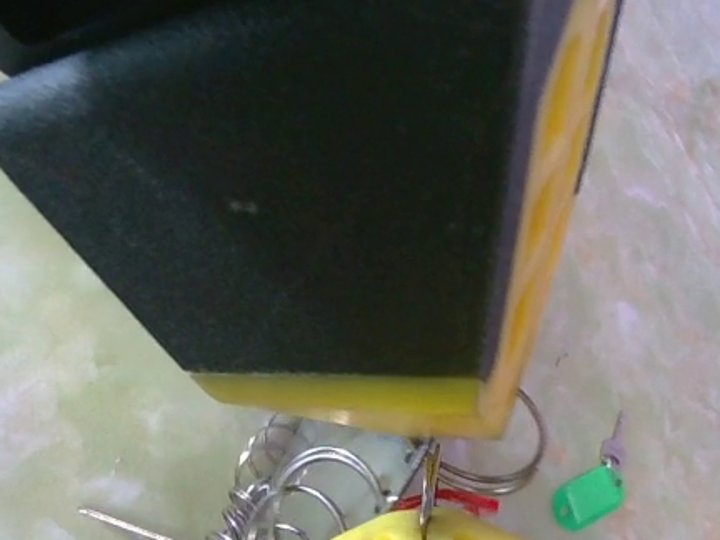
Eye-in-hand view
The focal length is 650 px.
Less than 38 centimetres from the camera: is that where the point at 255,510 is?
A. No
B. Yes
B
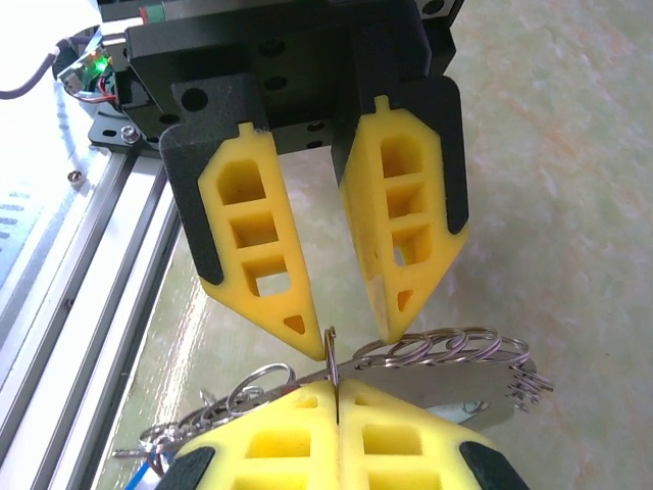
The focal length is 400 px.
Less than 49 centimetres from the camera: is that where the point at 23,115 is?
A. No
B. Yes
B
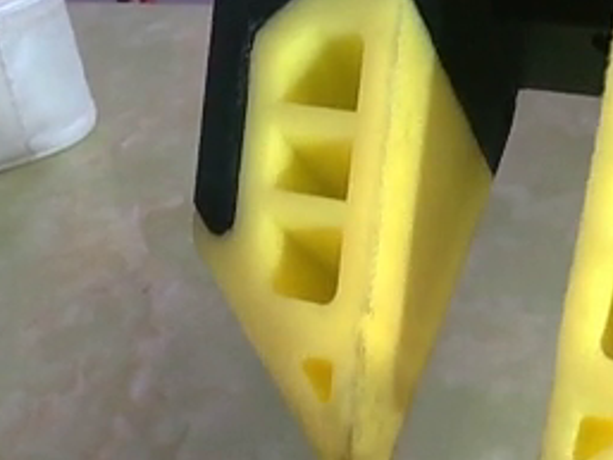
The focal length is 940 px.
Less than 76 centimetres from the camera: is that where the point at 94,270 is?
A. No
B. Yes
B
